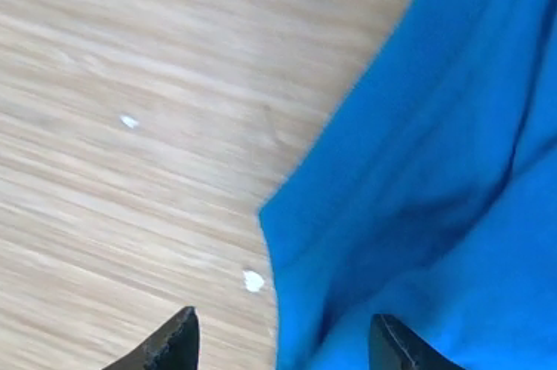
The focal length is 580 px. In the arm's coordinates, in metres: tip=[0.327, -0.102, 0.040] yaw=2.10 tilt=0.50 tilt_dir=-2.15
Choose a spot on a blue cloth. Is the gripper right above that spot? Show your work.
Blue cloth: pixel (538, 184)
Where the gripper would land: (307, 286)
Offset right in the image ≈ 0.058 m
Offset up in the image ≈ 0.036 m
Image right, in the arm's axes = (cos(yaw), sin(yaw)) = (cos(2.10), sin(2.10)) = (-0.505, 0.863)
Image up, in the arm's axes = (-sin(yaw), cos(yaw)) = (-0.863, -0.505)
Move = offset right × image right + offset up × image up = 0.058 × (-0.505, 0.863) + 0.036 × (-0.863, -0.505) = (-0.060, 0.032) m
New position = tip + move = (0.327, -0.102) + (-0.060, 0.032) = (0.267, -0.070) m
Distance to move = √((-0.060)² + 0.032²) = 0.068 m
Lined up (within 0.02 m)? 0.068 ≥ 0.02, so no
